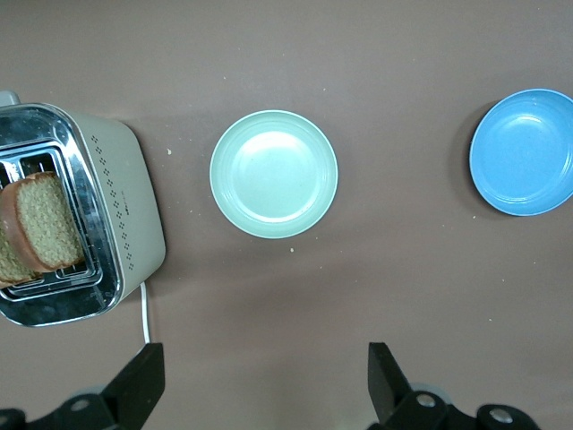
Prompt: In photo terms, if a rope tied to the toaster is pulled leftwards, does the toaster move away from the centre or toward the centre?
Response: Away from the centre

Prompt: If the camera panned left, would the toaster's distance from the centre of the view grow?
Response: No

